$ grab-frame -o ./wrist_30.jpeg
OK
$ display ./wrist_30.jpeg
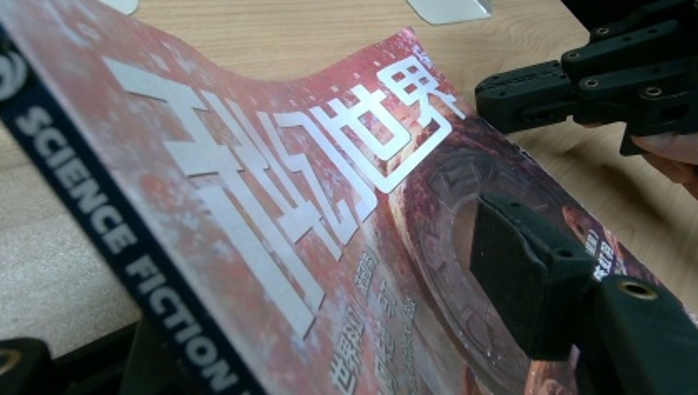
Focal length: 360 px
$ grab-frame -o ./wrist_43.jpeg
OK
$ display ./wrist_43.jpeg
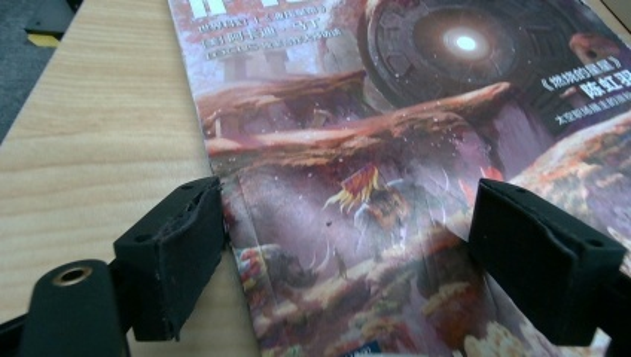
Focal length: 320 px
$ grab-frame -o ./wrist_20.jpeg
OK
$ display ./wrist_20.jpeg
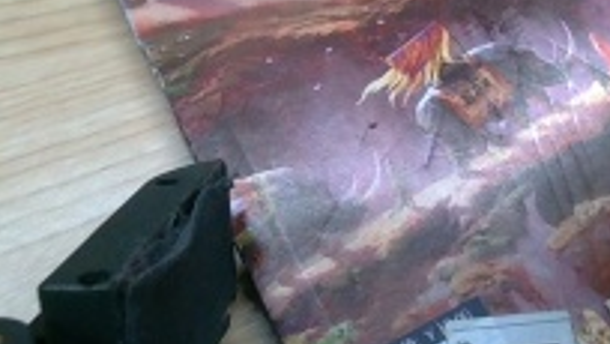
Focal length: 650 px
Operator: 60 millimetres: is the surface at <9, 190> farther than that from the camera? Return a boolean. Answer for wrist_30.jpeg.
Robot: true
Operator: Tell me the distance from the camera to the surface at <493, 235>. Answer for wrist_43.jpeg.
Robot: I'd estimate 86 millimetres.
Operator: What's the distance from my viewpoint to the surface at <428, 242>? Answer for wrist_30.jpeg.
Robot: Approximately 126 millimetres.
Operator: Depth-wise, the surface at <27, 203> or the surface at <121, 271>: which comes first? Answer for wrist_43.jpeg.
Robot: The surface at <121, 271>.
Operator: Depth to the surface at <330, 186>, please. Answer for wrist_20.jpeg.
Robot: 101 millimetres.
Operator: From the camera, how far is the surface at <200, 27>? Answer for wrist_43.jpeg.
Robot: Around 150 millimetres.
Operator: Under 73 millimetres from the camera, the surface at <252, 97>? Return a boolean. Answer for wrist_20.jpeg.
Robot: false
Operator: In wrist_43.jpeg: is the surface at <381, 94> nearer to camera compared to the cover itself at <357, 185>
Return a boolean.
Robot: false
